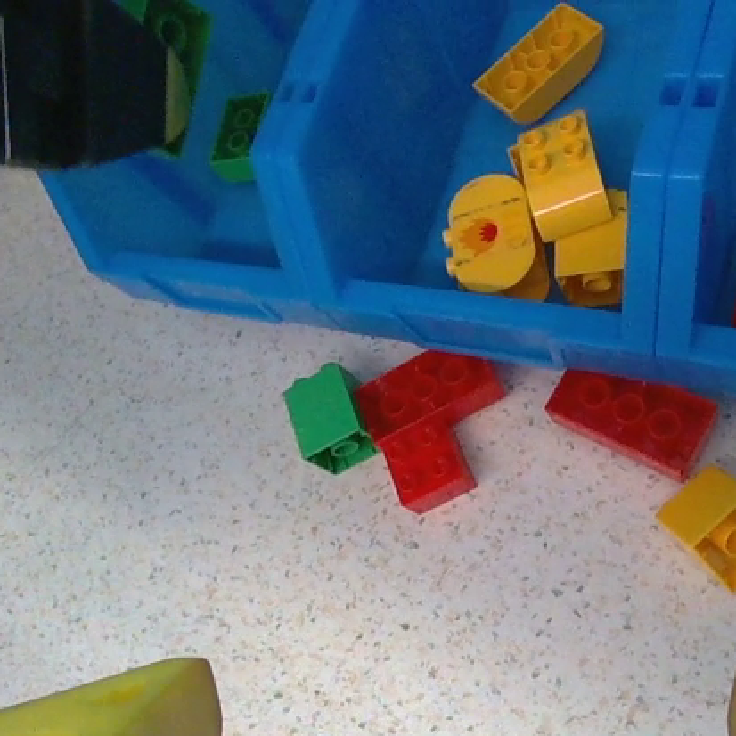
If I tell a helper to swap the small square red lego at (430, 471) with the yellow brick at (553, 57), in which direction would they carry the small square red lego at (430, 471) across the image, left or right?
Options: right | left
right
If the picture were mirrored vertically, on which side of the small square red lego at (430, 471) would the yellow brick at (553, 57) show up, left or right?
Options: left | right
right
